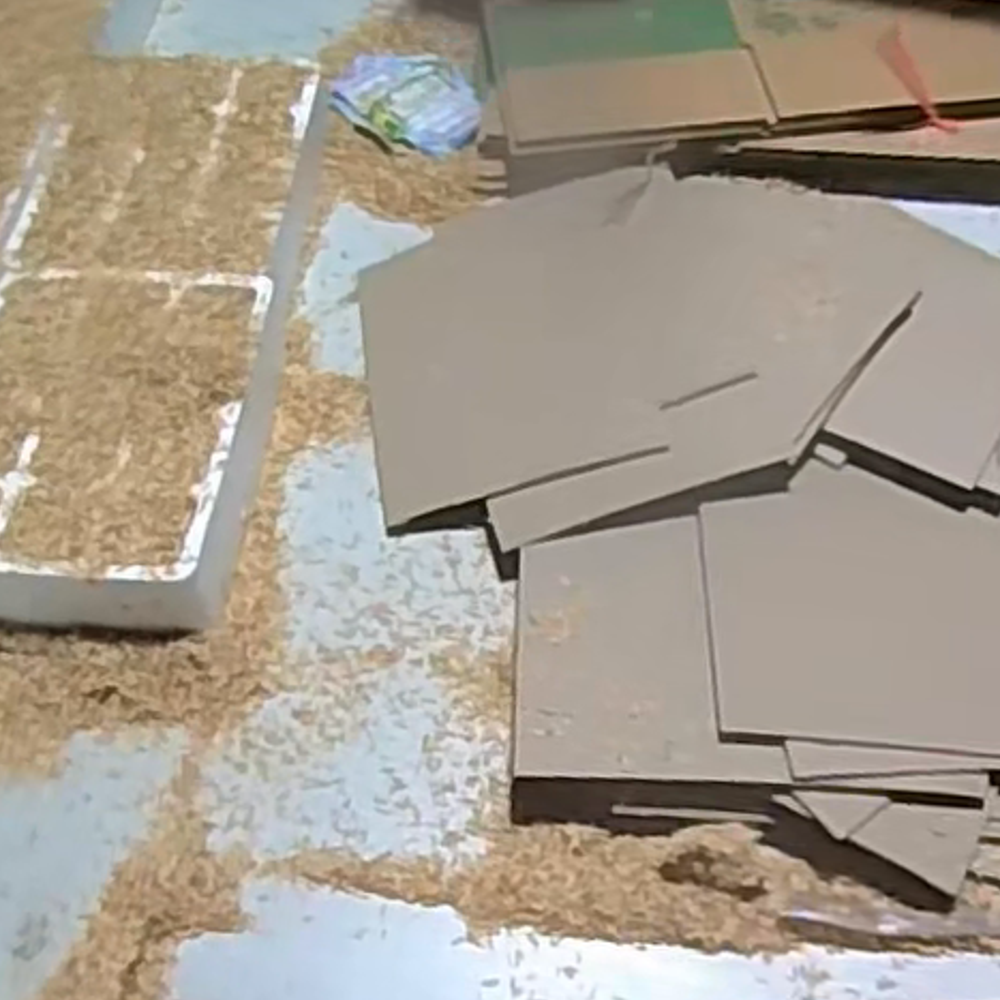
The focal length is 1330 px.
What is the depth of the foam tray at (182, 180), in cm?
96.7
